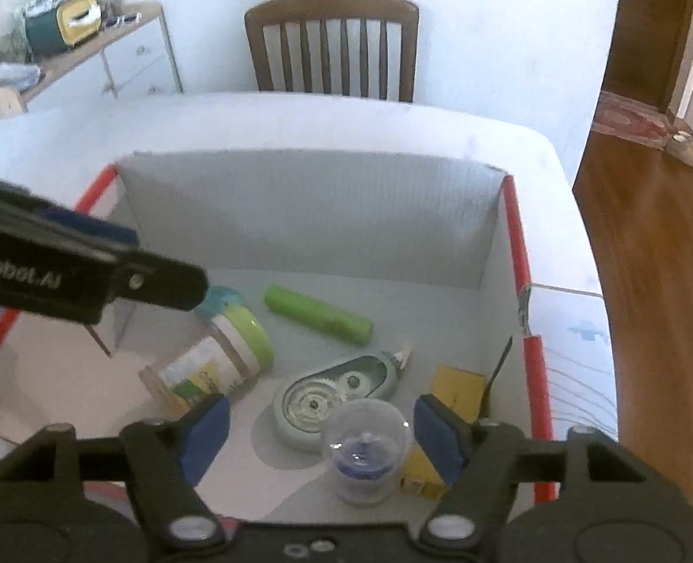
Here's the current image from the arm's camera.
Q1. Locate the yellow small carton and estimate the distance from the camera (cm). Answer None if you can't see it.
A1. (456, 387), 23.6 cm

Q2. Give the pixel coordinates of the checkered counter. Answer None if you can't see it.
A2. None

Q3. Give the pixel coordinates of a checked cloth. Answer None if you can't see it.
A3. None

